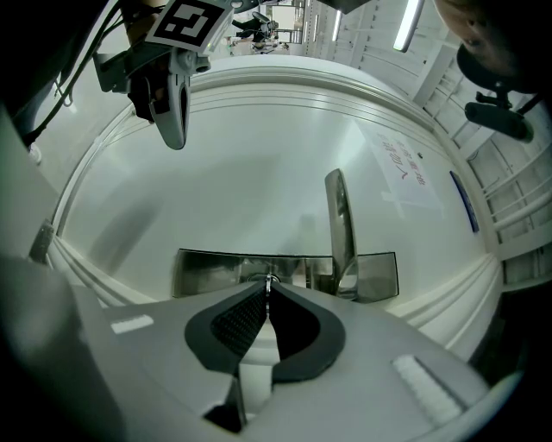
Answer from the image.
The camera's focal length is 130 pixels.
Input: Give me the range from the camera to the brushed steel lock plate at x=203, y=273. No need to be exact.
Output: 15 centimeters
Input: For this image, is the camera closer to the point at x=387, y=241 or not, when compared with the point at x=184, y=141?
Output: no
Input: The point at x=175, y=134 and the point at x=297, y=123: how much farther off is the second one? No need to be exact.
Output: 16 centimeters
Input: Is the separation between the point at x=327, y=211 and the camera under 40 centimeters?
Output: yes
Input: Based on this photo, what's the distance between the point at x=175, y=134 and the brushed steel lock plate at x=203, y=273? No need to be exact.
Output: 19 centimeters
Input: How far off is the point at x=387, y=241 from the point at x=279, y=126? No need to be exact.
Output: 33 centimeters
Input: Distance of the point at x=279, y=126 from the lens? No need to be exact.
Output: 28 centimeters
